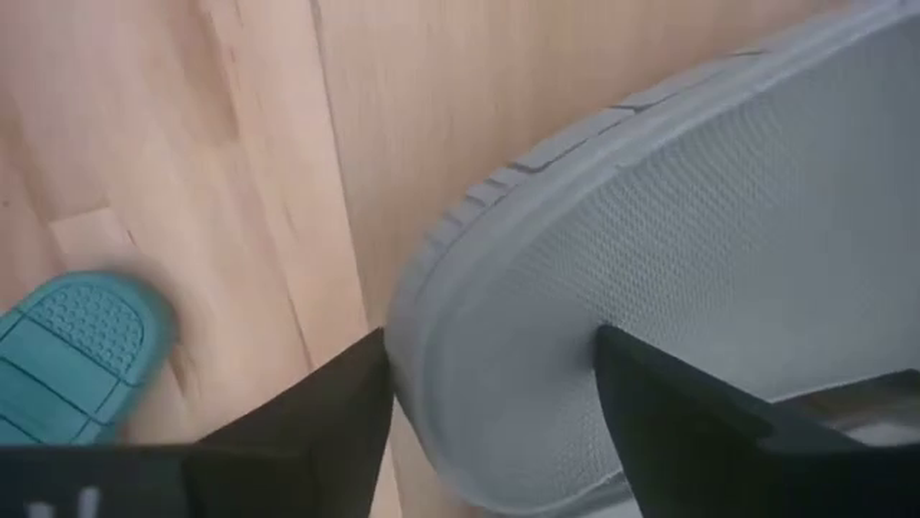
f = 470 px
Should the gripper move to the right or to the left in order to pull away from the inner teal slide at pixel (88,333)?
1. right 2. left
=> 1
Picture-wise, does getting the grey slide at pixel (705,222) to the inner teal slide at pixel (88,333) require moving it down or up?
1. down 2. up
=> 1
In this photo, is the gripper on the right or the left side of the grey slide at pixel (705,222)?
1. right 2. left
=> 2
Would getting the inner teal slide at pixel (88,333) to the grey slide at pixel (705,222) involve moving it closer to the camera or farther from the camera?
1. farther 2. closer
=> 2
